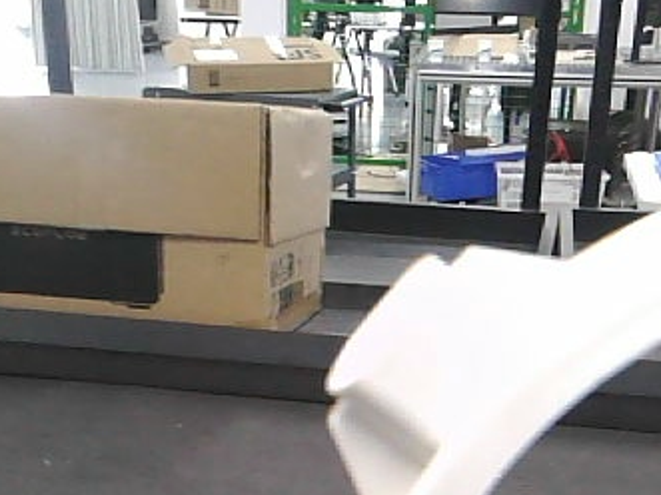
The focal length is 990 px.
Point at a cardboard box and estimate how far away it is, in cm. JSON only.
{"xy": [78, 204], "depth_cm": 98.9}
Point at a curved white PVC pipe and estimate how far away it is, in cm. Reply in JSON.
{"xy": [478, 350], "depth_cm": 8.8}
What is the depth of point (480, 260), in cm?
10.1
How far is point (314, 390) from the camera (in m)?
0.989
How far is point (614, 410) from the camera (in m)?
0.945
